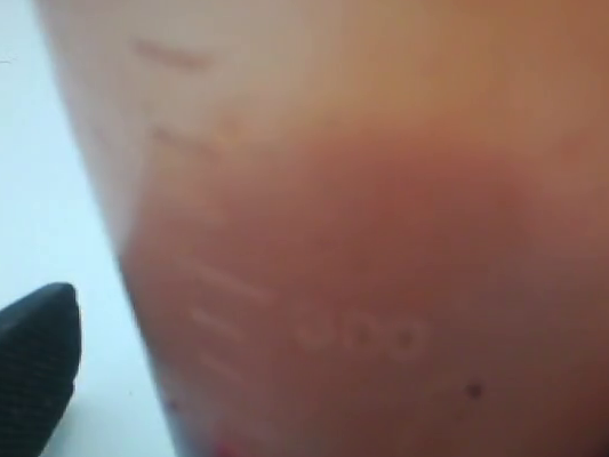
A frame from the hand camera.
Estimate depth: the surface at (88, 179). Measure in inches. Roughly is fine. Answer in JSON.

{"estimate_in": 7}

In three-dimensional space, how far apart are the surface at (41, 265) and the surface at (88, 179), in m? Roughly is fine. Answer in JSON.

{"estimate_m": 0.04}

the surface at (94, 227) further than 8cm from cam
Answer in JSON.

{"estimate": true}

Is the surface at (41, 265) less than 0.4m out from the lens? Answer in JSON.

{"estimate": true}

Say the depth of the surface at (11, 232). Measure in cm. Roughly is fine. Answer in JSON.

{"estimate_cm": 17}

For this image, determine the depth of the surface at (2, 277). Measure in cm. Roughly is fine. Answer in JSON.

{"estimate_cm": 16}

